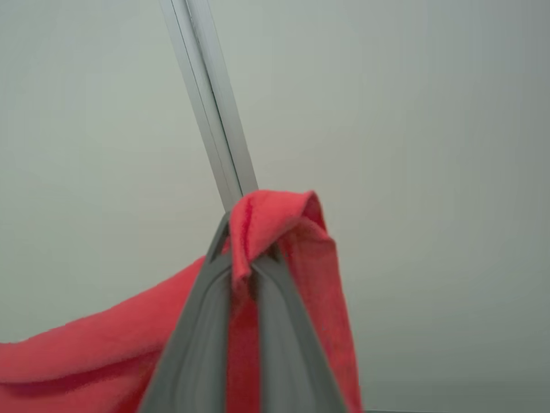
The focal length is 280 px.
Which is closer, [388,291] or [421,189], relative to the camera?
[421,189]

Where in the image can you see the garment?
(277, 218)

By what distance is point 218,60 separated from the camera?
412 mm

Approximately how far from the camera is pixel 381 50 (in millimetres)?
386

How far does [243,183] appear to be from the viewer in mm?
467

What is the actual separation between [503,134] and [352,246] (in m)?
0.259

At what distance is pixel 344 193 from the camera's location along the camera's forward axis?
1.485 feet

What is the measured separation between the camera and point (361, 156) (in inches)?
17.00

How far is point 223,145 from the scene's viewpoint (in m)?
0.452

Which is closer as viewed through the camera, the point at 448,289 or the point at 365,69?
the point at 365,69

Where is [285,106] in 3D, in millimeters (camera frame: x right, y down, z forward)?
(15, -149, 421)

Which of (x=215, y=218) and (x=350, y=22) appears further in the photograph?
(x=215, y=218)

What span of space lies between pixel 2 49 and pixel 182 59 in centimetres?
35.5

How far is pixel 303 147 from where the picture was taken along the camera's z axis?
43.7cm

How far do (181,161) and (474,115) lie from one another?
43.8 cm

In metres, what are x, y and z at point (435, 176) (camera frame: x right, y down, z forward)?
(0.233, -0.043, 0.430)

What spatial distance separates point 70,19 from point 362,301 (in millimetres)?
691

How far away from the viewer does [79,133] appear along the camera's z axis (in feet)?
1.552
